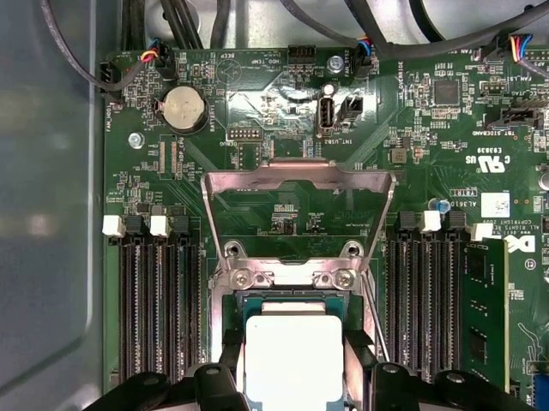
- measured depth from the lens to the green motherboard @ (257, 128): 16.0 centimetres.
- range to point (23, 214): 11.6 centimetres.
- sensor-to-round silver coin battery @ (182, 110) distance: 15.5 centimetres.
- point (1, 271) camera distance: 10.7 centimetres.
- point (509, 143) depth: 15.7 centimetres.
